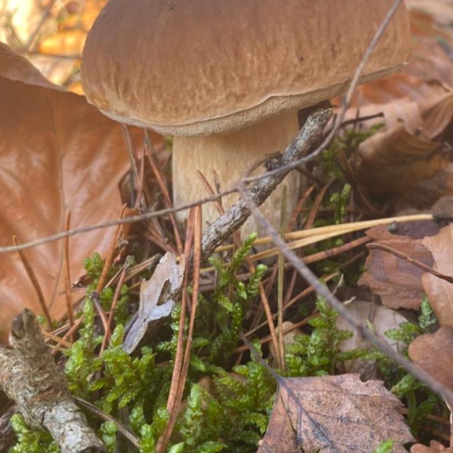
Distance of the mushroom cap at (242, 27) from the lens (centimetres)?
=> about 20 centimetres
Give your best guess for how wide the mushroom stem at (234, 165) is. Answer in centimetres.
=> about 3 centimetres
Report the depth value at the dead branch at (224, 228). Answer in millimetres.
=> about 215 millimetres
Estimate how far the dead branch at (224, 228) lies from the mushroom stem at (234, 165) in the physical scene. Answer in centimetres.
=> about 4 centimetres
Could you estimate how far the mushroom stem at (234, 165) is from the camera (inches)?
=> about 10 inches
